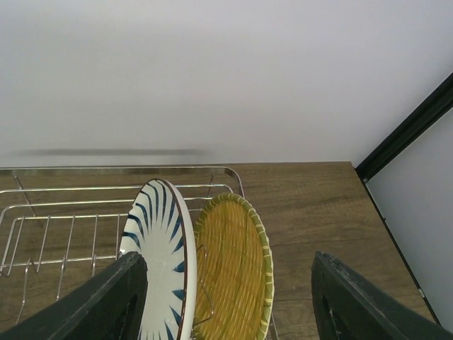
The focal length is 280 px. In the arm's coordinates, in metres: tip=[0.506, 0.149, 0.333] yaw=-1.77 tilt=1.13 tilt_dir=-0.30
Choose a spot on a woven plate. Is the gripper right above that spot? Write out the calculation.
Woven plate: at (238, 280)
Where the gripper would land: (193, 331)
Error right in the image ≈ 0.051 m
Error up in the image ≈ 0.063 m
Image right, in the arm's axes = (cos(yaw), sin(yaw)) = (cos(-1.77), sin(-1.77)) = (-0.198, -0.980)
Image up, in the arm's axes = (-sin(yaw), cos(yaw)) = (0.980, -0.198)
Move = error right × image right + error up × image up = 0.051 × (-0.198, -0.980) + 0.063 × (0.980, -0.198) = (0.052, -0.062) m
Target = tip + move = (0.506, 0.149) + (0.052, -0.062) = (0.558, 0.087) m
Length of the move = √(0.052² + (-0.062)²) = 0.081 m
Lined up (within 0.02 m)? 0.081 ≥ 0.02, so no
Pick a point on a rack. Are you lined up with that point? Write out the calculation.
Rack: at (64, 215)
Where the gripper would land: (193, 331)
Error right in the image ≈ -0.187 m
Error up in the image ≈ 0.167 m
Image right, in the arm's axes = (cos(yaw), sin(yaw)) = (cos(-1.77), sin(-1.77)) = (-0.198, -0.980)
Image up, in the arm's axes = (-sin(yaw), cos(yaw)) = (0.980, -0.198)
Move = error right × image right + error up × image up = -0.187 × (-0.198, -0.980) + 0.167 × (0.980, -0.198) = (0.201, 0.150) m
Target = tip + move = (0.506, 0.149) + (0.201, 0.150) = (0.707, 0.299) m
Length of the move = √(0.201² + 0.150²) = 0.251 m
Lined up (within 0.02 m)? 0.251 ≥ 0.02, so no
